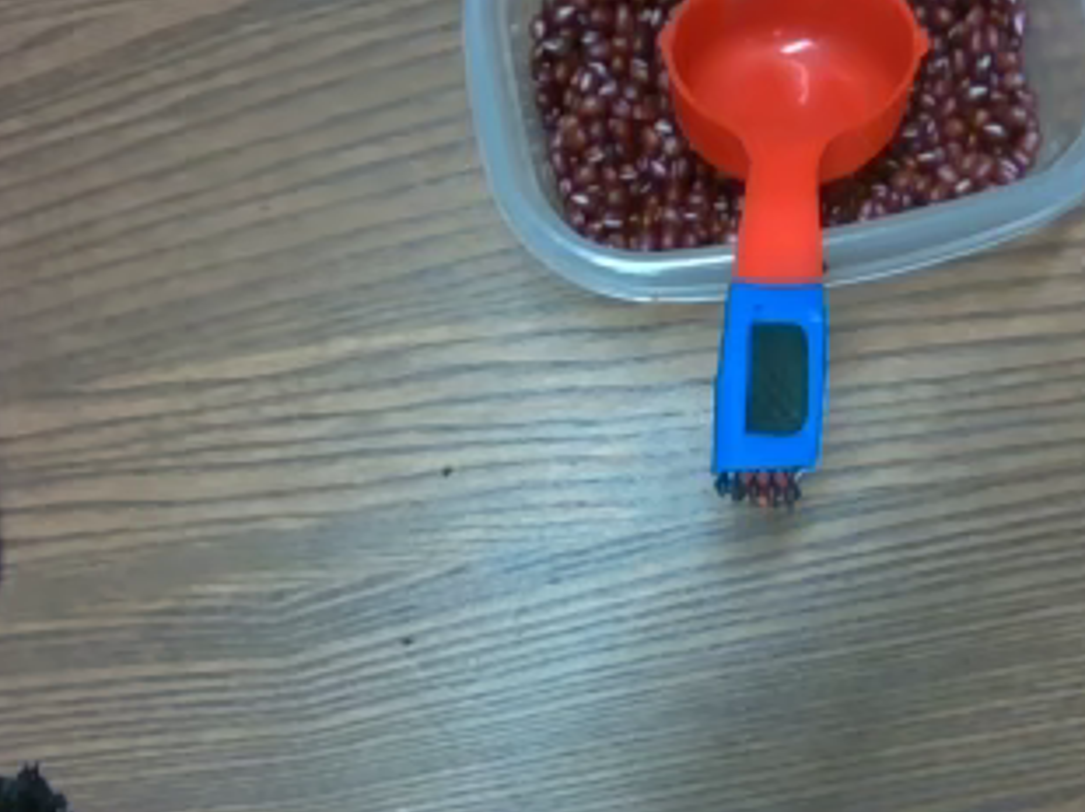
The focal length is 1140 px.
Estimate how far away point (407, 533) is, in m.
0.339
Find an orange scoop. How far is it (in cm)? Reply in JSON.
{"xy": [792, 40], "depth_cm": 31.7}
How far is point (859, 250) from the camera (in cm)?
26.6
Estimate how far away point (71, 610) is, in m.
0.343
